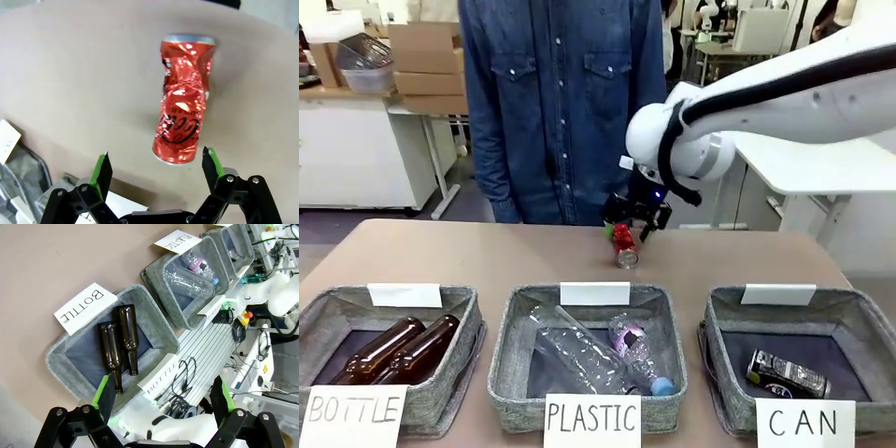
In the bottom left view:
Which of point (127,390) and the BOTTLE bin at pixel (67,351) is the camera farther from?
point (127,390)
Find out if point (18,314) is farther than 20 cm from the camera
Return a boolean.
true
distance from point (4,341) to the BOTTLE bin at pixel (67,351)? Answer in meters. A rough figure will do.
0.16
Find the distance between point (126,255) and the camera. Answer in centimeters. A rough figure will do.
45
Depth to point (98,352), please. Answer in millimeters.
443
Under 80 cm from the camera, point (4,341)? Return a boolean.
true
